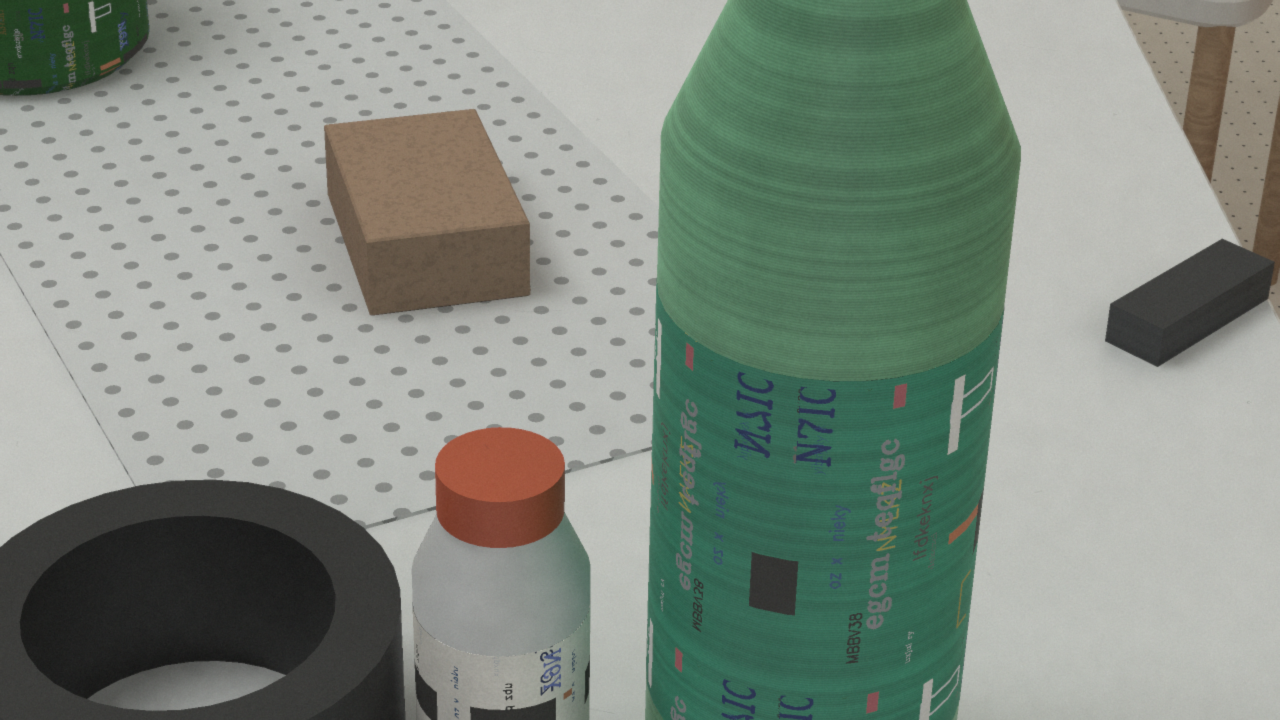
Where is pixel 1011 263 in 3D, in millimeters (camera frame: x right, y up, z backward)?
(126, 33, -864)

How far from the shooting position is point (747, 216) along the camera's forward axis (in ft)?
1.681

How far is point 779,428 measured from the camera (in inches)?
21.08

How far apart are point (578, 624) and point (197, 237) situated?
0.313 metres

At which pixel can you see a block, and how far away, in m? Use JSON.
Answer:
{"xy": [1189, 302], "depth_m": 0.817}

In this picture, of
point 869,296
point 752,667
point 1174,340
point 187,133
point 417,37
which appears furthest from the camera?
point 417,37

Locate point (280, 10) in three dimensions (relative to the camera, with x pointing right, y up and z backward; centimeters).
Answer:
(-14.3, 13.9, -101.6)

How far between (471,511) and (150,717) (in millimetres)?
89

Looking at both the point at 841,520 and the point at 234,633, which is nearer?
the point at 841,520

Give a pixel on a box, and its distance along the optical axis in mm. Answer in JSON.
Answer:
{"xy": [426, 212], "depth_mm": 825}

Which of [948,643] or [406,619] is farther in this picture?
[406,619]

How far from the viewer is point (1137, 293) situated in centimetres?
82.1

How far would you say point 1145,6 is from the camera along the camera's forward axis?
6.391ft

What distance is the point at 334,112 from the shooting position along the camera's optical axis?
94.4cm

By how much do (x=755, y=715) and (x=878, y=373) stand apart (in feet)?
0.317

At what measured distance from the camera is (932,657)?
580 mm

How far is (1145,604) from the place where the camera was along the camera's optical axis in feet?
2.324

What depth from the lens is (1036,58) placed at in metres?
0.996

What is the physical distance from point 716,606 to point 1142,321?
286 mm
